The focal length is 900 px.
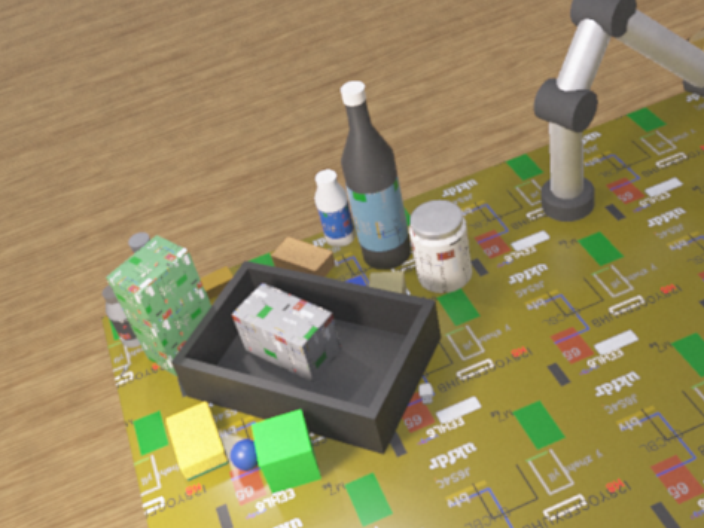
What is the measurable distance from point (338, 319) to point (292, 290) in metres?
0.08

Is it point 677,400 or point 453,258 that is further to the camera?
point 453,258

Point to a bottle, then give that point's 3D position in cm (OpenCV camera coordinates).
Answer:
(372,186), at (2.9, -10.7, 124.8)

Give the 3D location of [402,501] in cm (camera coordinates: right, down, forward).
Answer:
(6.0, 28.2, 107.2)

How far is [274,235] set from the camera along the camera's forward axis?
2636 mm

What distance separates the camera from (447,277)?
1.27 metres

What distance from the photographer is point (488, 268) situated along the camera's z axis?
132.3cm

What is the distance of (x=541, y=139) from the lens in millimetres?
2738

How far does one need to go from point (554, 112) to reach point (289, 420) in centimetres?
55.3

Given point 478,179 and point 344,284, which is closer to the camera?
point 344,284

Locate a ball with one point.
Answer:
(244, 455)

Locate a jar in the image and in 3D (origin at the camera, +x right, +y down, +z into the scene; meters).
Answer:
[441, 246], at (0.122, -0.024, 1.233)

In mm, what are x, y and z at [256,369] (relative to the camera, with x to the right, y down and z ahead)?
(-133, 147, 1259)

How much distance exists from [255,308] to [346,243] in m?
0.24

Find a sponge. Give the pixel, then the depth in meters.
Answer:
(197, 442), 1.151 meters

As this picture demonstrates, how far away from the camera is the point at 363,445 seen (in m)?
1.13

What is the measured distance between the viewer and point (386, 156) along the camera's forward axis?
123.6cm

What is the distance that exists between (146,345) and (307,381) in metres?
0.24

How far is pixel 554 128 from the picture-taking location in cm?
127.2

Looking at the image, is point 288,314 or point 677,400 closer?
point 677,400

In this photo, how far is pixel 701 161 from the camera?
1.41 m
